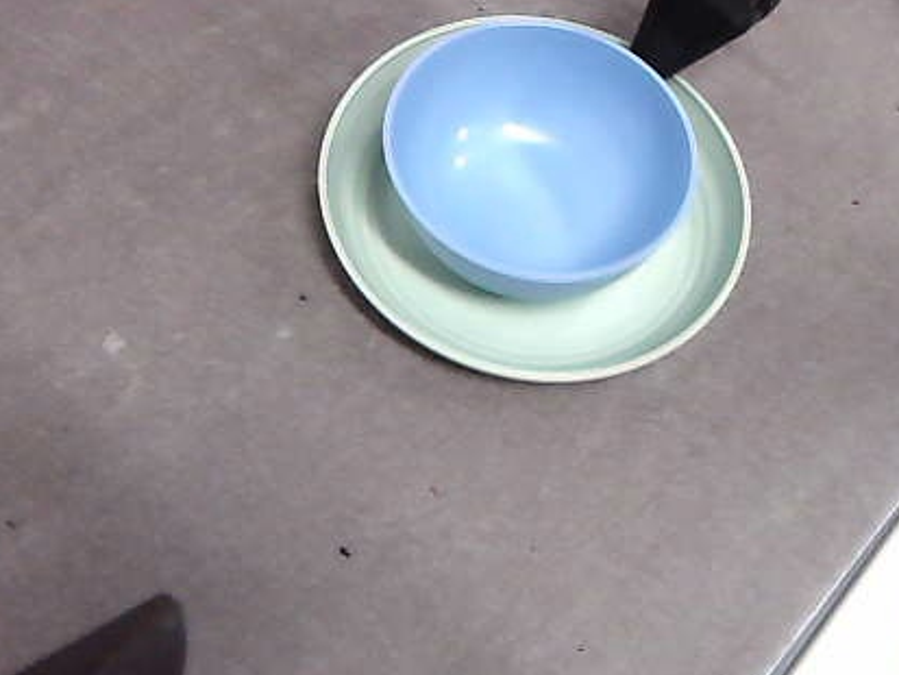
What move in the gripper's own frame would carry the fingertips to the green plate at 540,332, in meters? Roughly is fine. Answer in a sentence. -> Using the gripper's own axes, the move from the fingertips to the green plate at 540,332 is 0.01 m left, 0.06 m down and 0.32 m forward.
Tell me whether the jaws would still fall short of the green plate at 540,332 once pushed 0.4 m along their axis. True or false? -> false
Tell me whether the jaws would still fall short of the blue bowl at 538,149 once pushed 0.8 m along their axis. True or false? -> false
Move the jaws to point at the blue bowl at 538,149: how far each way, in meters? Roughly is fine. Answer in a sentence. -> To face the blue bowl at 538,149 head-on, the hand should translate 0.01 m left and 0.01 m up.
